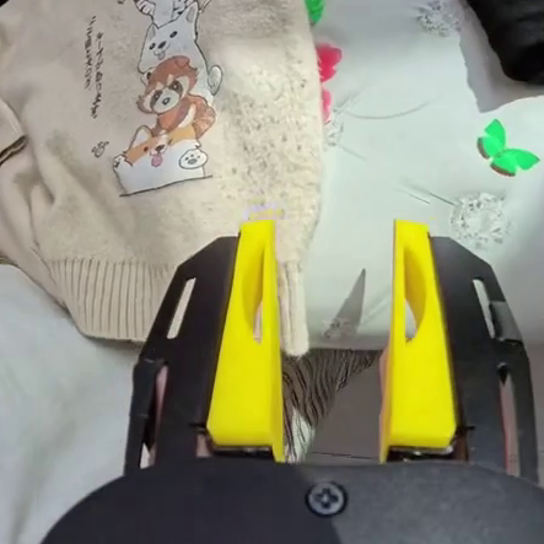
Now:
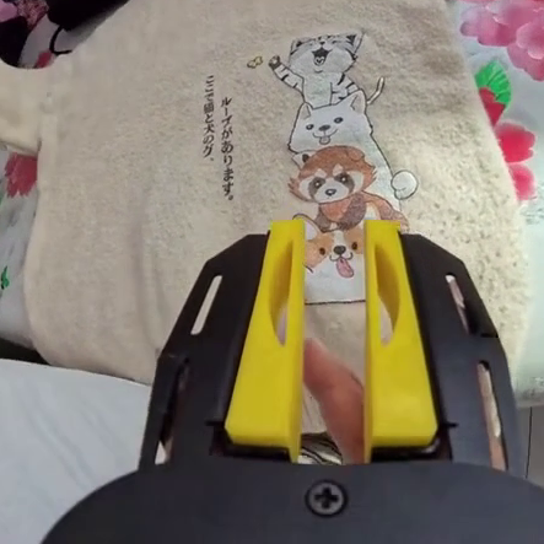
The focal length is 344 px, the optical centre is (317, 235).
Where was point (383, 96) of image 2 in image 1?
[212, 2]
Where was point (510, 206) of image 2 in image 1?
[307, 92]
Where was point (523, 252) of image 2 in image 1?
[315, 125]
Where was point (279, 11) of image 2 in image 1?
out of view
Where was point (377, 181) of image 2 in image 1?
[198, 82]
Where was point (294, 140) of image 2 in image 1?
[142, 61]
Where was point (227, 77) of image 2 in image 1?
[104, 15]
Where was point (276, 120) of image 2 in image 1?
[132, 46]
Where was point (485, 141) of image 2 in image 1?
[294, 30]
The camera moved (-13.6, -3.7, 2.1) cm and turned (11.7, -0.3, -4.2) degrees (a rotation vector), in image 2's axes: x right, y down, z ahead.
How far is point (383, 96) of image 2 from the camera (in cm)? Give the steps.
Match in image 1: (212, 2)
Lens distortion: too large to triangulate
Estimated depth ≈ 27.6 cm
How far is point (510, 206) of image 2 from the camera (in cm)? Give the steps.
Match in image 1: (307, 92)
Lens distortion: too large to triangulate
Estimated depth ≈ 21.9 cm
